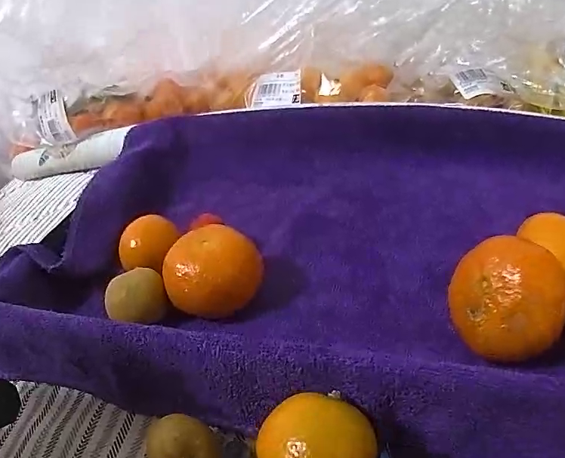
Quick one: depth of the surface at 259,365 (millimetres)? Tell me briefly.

In this image, the depth of the surface at 259,365 is roughly 126mm.

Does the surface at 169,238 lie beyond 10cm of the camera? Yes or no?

Yes.

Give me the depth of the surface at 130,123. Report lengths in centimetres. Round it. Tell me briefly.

From the viewpoint of this photo, the surface at 130,123 is 42cm away.

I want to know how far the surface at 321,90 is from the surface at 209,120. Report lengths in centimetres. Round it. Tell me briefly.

The direct distance between the surface at 321,90 and the surface at 209,120 works out to 9cm.

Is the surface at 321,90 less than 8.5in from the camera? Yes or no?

No.

